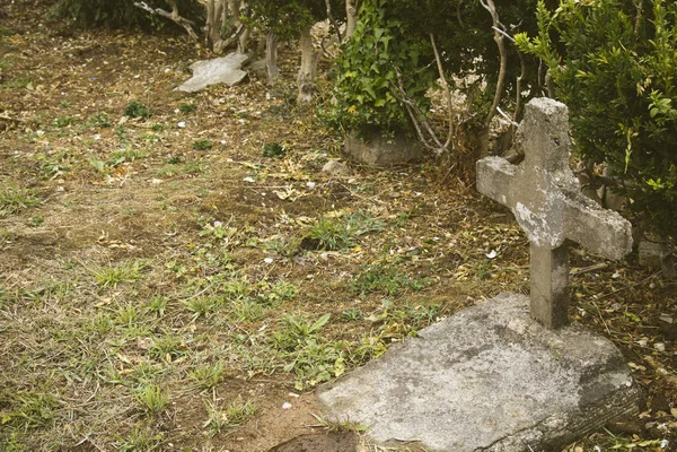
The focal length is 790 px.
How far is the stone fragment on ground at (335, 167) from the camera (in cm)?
668.4
